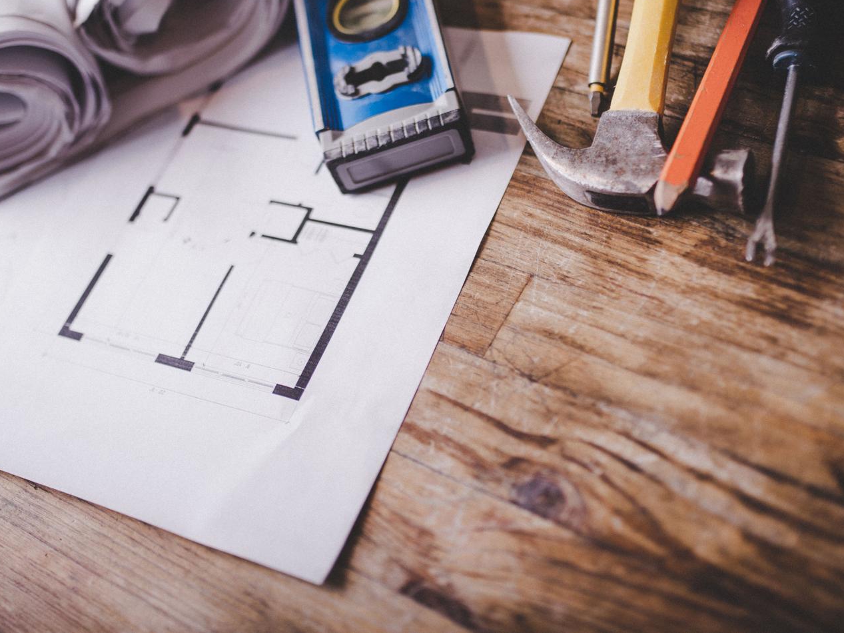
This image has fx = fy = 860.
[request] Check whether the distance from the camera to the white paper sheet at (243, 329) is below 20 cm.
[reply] no
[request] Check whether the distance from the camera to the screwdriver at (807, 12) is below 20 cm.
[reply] no
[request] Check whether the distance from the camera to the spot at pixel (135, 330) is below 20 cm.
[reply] no
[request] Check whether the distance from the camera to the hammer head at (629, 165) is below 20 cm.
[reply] no
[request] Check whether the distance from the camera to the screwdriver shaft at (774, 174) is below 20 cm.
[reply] no
